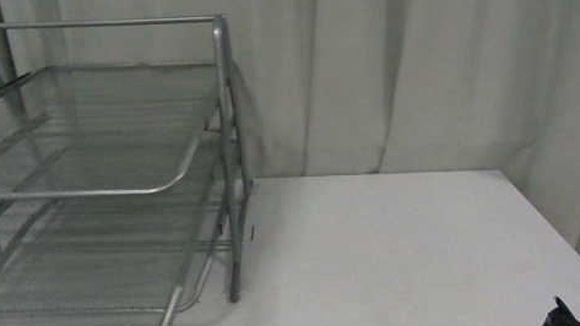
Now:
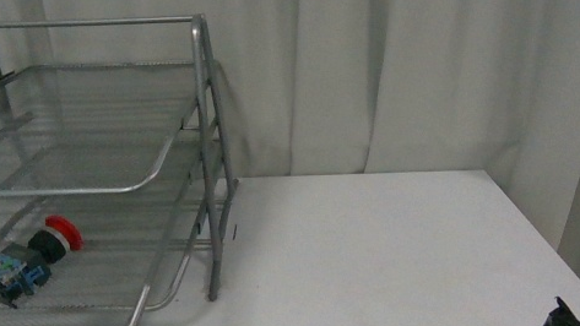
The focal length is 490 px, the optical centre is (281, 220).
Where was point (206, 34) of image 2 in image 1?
[227, 35]
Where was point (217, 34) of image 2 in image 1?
[234, 35]
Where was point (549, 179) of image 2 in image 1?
[567, 179]
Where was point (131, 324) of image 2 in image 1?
[162, 325]
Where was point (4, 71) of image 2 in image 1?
[19, 72]
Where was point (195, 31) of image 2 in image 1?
[217, 31]
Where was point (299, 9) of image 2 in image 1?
[317, 8]
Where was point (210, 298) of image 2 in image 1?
[231, 300]
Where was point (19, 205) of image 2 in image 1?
[36, 206]
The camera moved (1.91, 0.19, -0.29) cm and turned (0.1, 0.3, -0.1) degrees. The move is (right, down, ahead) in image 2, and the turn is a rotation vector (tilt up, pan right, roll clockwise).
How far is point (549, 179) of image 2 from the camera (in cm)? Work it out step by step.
In image 1: (567, 179)
Lens distortion: small
Corrected for the turn = (567, 179) rotated by (-0.1, -0.3, 0.1) degrees = (564, 180)
Disparity in x = 564 − 549 = 15 px
Pixels from centre = 564 − 281 = 283 px
Depth = (focal length × move right − pixels from centre × move ahead) ÷ disparity = (490 × 1.91 − 283 × (-0.29)) ÷ 15 = (935.9 − (-82.07)) ÷ 15 = 1017.97 ÷ 15 = 67.9 cm
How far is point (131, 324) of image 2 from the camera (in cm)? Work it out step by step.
In image 1: (162, 325)
Lens distortion: small
Corrected for the turn = (162, 325) rotated by (-0.1, -0.3, 0.1) degrees = (159, 326)
Disparity in x = 159 − 131 = 28 px
Pixels from centre = 159 − 281 = -122 px
Depth = (focal length × move right − pixels from centre × move ahead) ÷ disparity = (490 × 1.91 − (-122) × (-0.29)) ÷ 28 = (935.9 − 35.38) ÷ 28 = 900.52 ÷ 28 = 32.2 cm
